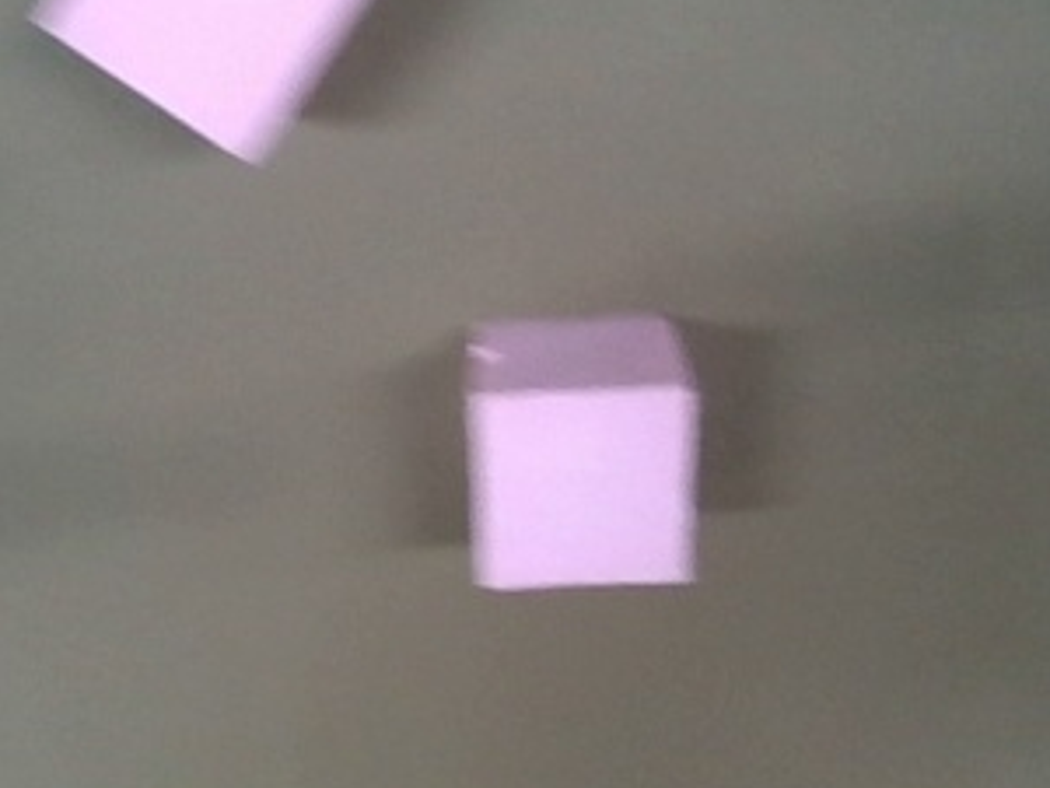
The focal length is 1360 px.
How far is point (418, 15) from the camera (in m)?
0.395
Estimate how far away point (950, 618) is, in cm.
46.4
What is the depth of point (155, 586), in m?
0.468
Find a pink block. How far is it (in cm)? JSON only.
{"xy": [586, 450], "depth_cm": 37.7}
